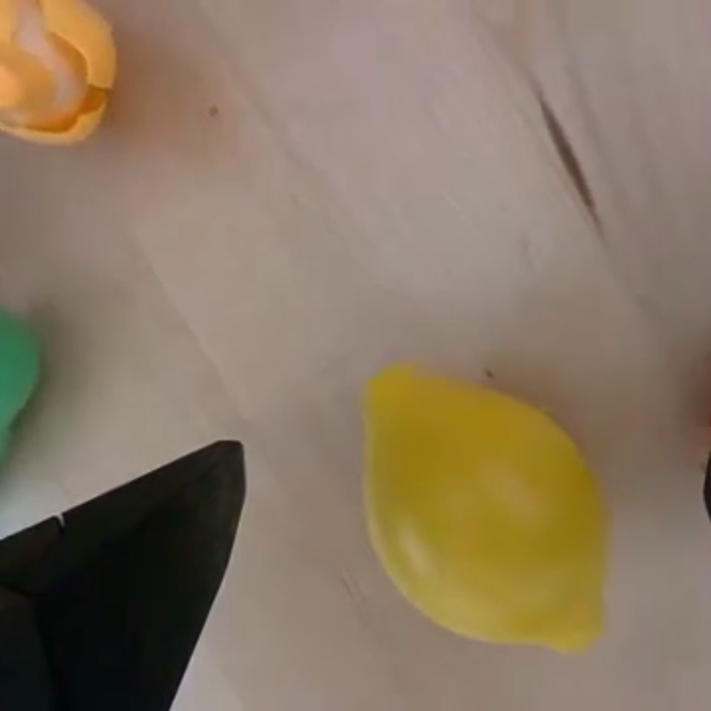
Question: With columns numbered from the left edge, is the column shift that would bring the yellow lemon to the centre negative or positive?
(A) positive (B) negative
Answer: B

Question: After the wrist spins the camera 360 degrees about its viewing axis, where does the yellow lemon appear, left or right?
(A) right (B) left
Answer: A

